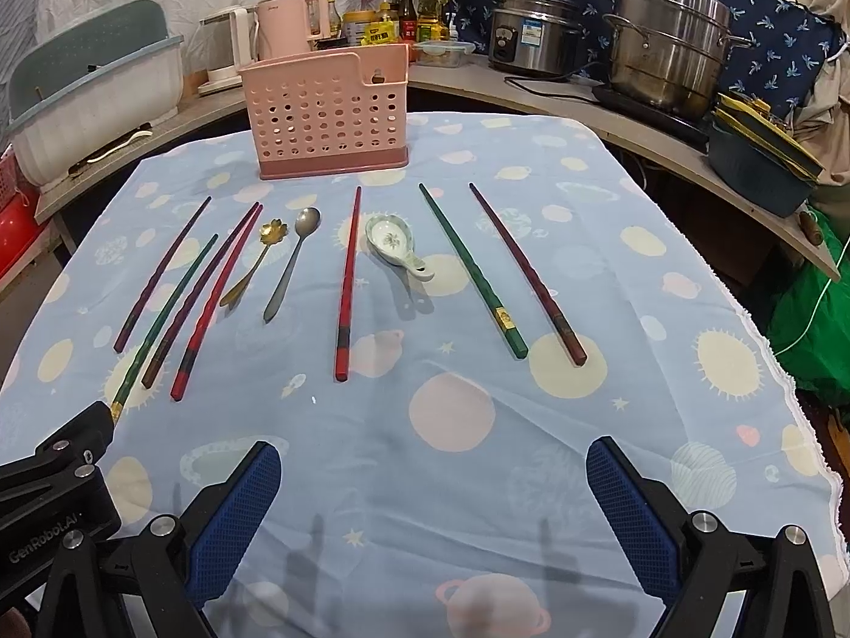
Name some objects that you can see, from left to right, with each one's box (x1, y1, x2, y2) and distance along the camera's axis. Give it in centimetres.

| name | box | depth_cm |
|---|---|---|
| green chopstick | [110, 234, 218, 423] | 19.7 |
| red chopstick | [142, 204, 257, 389] | 22.1 |
| red chopstick | [171, 203, 263, 401] | 21.0 |
| gold flower-shaped spoon | [219, 219, 288, 310] | 31.8 |
| pink plastic basket | [240, 44, 409, 179] | 34.9 |
| silver metal spoon | [263, 207, 320, 323] | 32.7 |
| red chopstick | [334, 187, 361, 382] | 23.5 |
| white ceramic spoon | [365, 215, 434, 282] | 31.6 |
| green chopstick | [419, 183, 528, 359] | 23.5 |
| red chopstick | [469, 182, 587, 366] | 23.7 |

